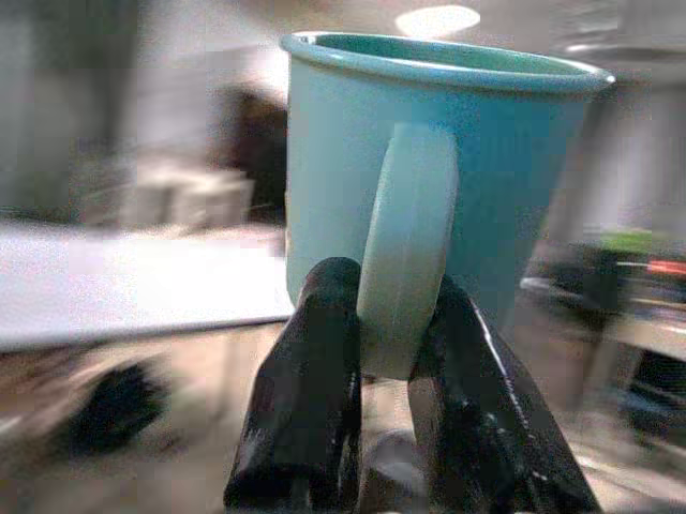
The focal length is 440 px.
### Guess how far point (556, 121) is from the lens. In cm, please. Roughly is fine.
approx. 9 centimetres

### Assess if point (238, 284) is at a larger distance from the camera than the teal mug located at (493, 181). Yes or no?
yes

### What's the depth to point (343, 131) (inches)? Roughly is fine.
approx. 4 inches

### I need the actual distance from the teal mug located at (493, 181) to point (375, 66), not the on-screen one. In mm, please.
approx. 34 millimetres

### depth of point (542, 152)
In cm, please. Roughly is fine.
approx. 9 centimetres

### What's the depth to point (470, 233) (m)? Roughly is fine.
approx. 0.10 metres

